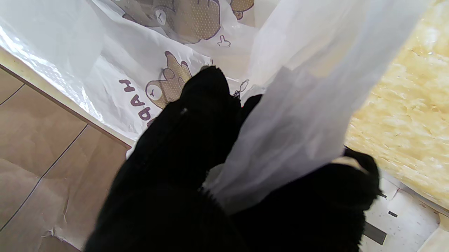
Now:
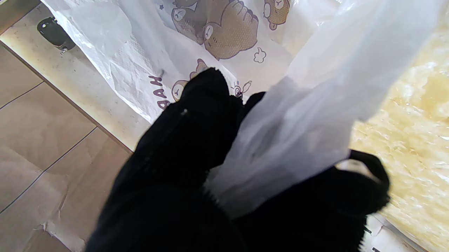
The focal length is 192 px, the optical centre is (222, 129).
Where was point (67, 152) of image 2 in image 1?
[61, 155]
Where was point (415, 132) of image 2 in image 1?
[438, 85]
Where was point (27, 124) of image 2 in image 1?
[15, 131]
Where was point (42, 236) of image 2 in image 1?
[52, 241]
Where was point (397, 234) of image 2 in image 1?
[413, 196]
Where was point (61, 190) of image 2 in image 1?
[63, 194]
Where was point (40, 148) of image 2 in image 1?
[33, 154]
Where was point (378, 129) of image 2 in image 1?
[393, 88]
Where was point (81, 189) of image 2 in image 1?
[83, 190]
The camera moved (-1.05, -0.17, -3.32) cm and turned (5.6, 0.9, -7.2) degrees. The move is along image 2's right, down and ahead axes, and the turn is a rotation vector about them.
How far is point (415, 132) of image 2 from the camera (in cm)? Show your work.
Same point in image 1: (438, 85)
Lens distortion: too large to triangulate
Depth ~ 26.9 cm
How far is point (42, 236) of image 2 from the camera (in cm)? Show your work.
Same point in image 1: (52, 241)
Lens distortion: small
With the camera's turn undone = (52, 241) rotated by (-5.6, -0.9, 7.2) degrees = (21, 245)
Shift in x = 21 - 42 = -21 px
Pixels from centre = 21 - 222 = -201 px
Depth = (focal length * move right - pixels from centre * move ahead) / shift = (192 * (-1.05) - (-201) * (-3.32)) / (-21) = (-201.6 - 667.32) / (-21) = -868.92 / (-21) = 41.4 cm
